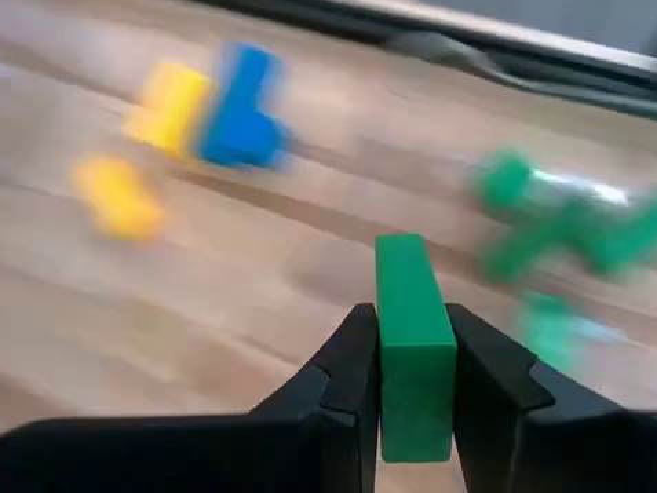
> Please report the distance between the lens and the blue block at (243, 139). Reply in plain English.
Around 301 millimeters.
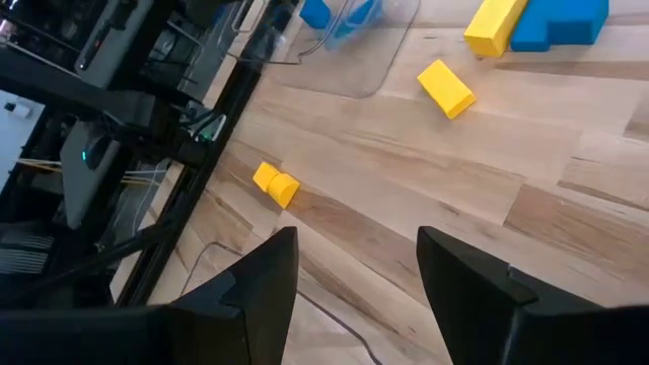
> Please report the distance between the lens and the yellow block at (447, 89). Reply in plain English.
Around 316 millimeters.
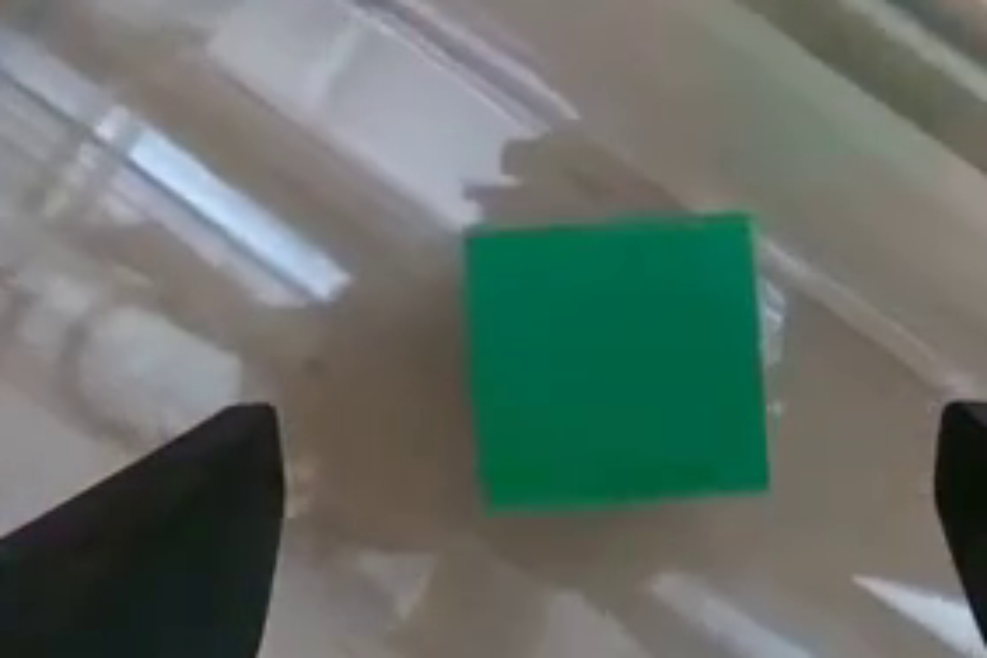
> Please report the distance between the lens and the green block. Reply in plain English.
Around 130 millimeters.
